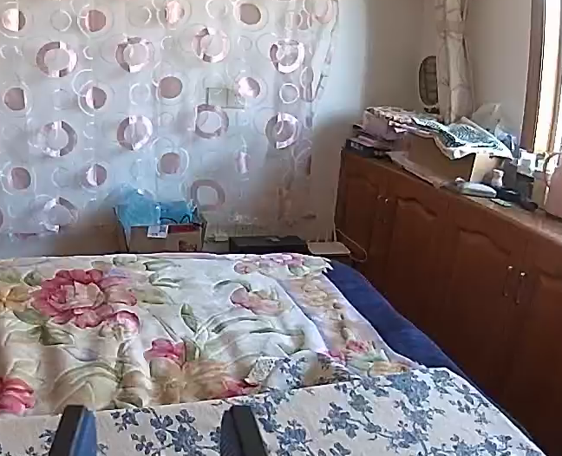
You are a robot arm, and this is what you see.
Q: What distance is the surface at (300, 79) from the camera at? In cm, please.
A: From the lens, the surface at (300, 79) is about 230.2 centimetres away.
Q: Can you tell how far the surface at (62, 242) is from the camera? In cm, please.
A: The camera is separated from the surface at (62, 242) by 209.3 centimetres.
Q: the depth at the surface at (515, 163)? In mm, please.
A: The surface at (515, 163) has a depth from the camera of 1956 millimetres.
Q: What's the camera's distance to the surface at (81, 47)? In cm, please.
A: In this image, the depth of the surface at (81, 47) is roughly 190.6 centimetres.
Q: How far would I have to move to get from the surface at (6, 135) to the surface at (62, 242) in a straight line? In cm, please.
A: From the surface at (6, 135) to the surface at (62, 242) it is 51.2 centimetres.
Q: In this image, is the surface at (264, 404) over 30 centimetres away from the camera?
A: yes
